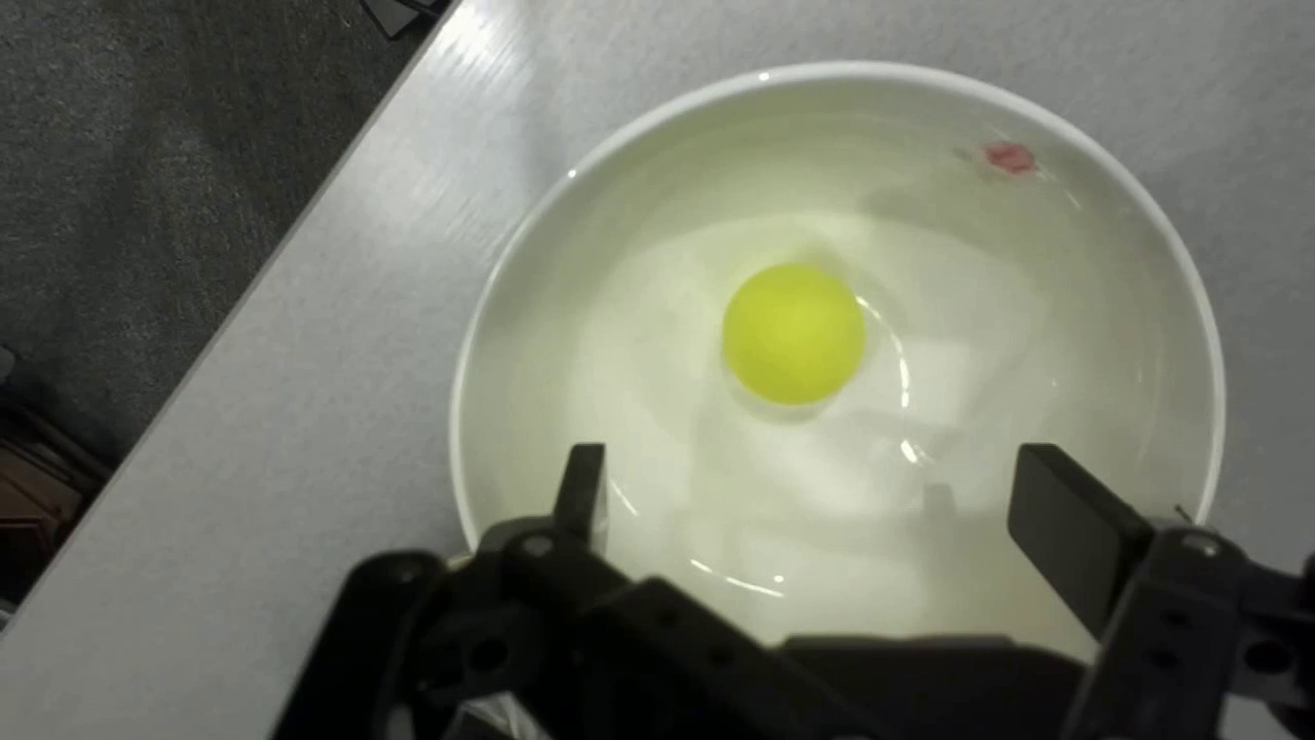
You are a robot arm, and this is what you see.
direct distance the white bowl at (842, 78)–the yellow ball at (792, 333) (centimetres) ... 6.9
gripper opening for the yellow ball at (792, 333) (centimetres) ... 3.9
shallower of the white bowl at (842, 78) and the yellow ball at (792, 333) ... white bowl
